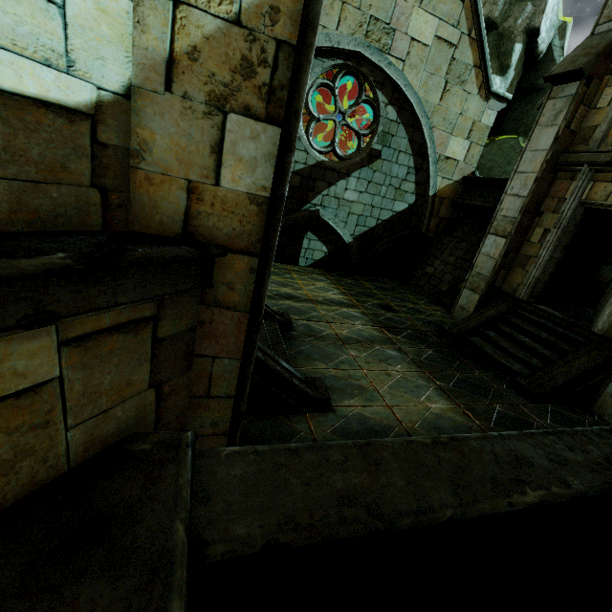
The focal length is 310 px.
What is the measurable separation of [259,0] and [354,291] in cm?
871

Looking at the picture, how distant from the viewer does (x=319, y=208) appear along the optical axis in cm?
1070

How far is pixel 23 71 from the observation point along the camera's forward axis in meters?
1.28

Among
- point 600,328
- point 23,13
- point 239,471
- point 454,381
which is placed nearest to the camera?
point 23,13

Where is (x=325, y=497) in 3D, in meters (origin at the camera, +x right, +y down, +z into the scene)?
(0.13, 1.29, 2.06)

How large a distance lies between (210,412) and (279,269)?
8.09 meters

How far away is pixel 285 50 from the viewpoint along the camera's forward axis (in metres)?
1.75

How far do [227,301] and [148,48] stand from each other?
1.50m

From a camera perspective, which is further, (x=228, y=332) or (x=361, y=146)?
(x=361, y=146)

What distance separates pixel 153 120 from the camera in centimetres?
172

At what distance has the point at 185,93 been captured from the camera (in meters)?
1.71

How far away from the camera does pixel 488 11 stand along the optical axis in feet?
45.1

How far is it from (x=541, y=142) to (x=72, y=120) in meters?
9.85

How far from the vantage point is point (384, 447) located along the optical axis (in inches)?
103

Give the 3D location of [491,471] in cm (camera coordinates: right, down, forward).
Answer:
(159, 143, 263)

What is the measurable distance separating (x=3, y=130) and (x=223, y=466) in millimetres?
2132

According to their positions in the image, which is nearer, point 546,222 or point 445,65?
point 546,222

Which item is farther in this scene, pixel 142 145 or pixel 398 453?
pixel 398 453

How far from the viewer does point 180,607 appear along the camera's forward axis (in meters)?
1.37

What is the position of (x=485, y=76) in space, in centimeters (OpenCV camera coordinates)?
(611, -783, 1042)

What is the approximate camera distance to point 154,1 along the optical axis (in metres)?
1.53

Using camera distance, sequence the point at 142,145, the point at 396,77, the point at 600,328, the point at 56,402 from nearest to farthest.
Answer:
the point at 56,402 → the point at 142,145 → the point at 600,328 → the point at 396,77

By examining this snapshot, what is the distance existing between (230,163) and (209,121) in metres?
0.24
